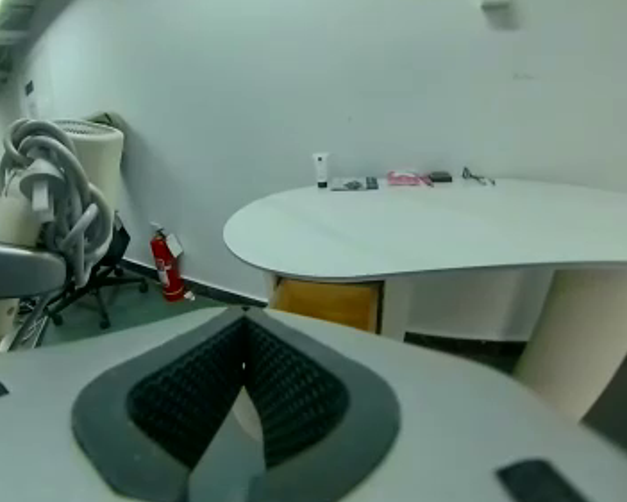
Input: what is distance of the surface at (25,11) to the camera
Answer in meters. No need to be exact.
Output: It's 0.95 meters away.
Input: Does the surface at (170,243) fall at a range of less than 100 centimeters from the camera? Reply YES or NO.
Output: NO
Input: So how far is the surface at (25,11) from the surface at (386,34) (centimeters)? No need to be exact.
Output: Best guess: 333 centimeters.
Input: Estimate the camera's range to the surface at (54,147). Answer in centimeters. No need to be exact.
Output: It's 10 centimeters away.
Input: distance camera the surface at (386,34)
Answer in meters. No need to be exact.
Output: Close to 0.70 meters.
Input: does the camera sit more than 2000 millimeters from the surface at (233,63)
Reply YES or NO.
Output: NO
